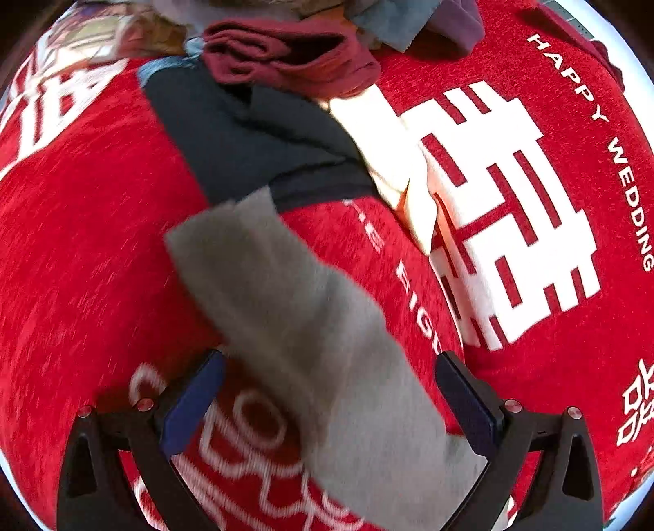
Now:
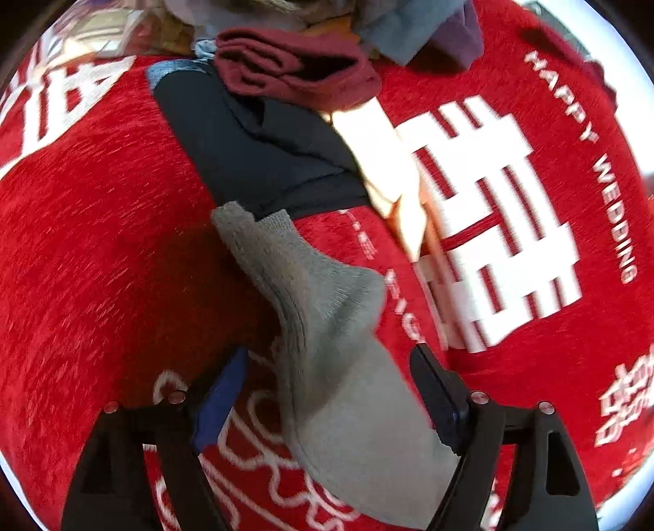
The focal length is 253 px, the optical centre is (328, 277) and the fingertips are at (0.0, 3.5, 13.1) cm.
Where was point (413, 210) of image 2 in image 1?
[422, 199]
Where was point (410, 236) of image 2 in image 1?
[421, 227]
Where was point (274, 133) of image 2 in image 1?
[265, 120]
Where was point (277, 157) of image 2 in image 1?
[270, 145]
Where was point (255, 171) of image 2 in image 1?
[246, 161]
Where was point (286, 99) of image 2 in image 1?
[275, 85]
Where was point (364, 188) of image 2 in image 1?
[370, 177]
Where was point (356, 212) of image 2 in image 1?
[362, 202]
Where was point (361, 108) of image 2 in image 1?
[361, 96]
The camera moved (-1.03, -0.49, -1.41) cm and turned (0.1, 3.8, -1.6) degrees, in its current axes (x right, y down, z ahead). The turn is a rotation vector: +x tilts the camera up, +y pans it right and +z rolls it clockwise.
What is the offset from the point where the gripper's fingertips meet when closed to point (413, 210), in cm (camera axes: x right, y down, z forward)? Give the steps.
Same point in image 1: (422, 199)
Lens distortion: small
Corrected for the turn = (422, 199) rotated by (-0.1, -3.8, 1.6) degrees = (405, 204)
Shift in x = 405 - 413 = -8 px, too small to triangulate
Estimated depth ≈ 31.7 cm
Right of the camera ≈ 11.3 cm
Down from the camera ≈ -9.0 cm
Offset = (right, down, depth) - fingertips = (11.3, -9.0, 31.7) - (0.0, 3.5, 13.1) = (11.3, -12.5, 18.6) cm
Between the fingers? no
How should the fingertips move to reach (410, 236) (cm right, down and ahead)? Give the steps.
Same point in image 1: (421, 227)
Lens distortion: small
Corrected for the turn = (421, 227) rotated by (-0.1, -3.8, 1.6) degrees = (404, 231)
Shift in x = 404 - 410 = -6 px, too small to triangulate
Estimated depth ≈ 33.2 cm
Right of the camera ≈ 11.4 cm
Down from the camera ≈ -5.7 cm
Offset = (right, down, depth) - fingertips = (11.4, -5.7, 33.2) - (0.0, 3.5, 13.1) = (11.4, -9.2, 20.1) cm
Between the fingers? no
